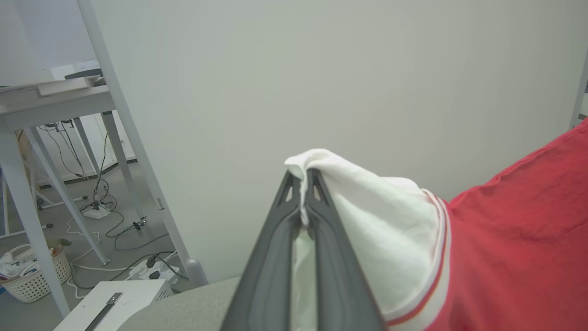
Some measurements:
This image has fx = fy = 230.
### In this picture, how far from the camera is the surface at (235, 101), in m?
The depth is 0.517 m.

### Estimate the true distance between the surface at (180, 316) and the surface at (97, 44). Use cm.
It comes to 56.5 cm.

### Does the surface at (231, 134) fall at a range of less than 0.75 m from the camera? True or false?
true

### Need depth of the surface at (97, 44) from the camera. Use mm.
The camera is 456 mm from the surface at (97, 44).

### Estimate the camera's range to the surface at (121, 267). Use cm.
Depth: 105.0 cm.

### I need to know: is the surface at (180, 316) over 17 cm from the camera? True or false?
true

